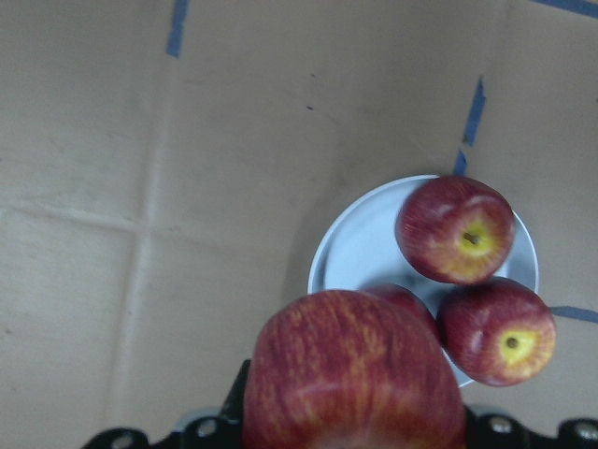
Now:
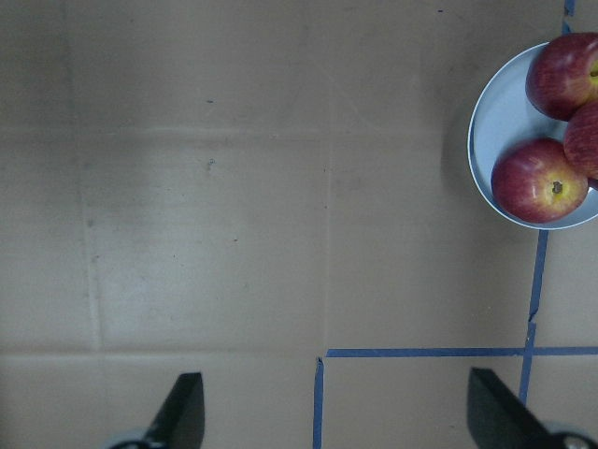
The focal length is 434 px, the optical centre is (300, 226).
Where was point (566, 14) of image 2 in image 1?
[464, 142]
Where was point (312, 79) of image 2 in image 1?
[134, 155]
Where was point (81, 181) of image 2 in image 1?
out of view
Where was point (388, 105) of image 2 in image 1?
[227, 207]
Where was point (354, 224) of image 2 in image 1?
[164, 340]
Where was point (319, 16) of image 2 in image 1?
[153, 80]
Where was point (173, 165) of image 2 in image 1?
out of view
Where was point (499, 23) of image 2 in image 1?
[381, 137]
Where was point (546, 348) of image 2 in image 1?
out of view
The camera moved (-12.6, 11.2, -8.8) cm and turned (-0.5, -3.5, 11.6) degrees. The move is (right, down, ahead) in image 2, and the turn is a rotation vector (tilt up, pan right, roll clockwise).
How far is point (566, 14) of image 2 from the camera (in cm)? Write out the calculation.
Match in image 1: (464, 142)
Lens distortion: small
With the camera's turn undone = (464, 142) rotated by (0.5, 3.5, -11.6) degrees = (474, 101)
Disparity in x = 474 − 566 = -92 px
Pixels from centre = 474 − 300 = 174 px
Depth = (focal length × move right − pixels from centre × move ahead) / disparity = (434 × (-12.6) − 174 × (-8.8)) / (-92) = (-5468.4 − (-1531.2)) / (-92) = -3937.2 / (-92) = 42.8 cm
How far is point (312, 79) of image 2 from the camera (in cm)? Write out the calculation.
Match in image 1: (134, 155)
Lens distortion: small
With the camera's turn undone = (134, 155) rotated by (0.5, 3.5, -11.6) degrees = (152, 184)
Disparity in x = 152 − 312 = -160 px
Pixels from centre = 152 − 300 = -148 px
Depth = (focal length × move right − pixels from centre × move ahead) / disparity = (434 × (-12.6) − (-148) × (-8.8)) / (-160) = (-5468.4 − 1302.4) / (-160) = -6770.8 / (-160) = 42.3 cm
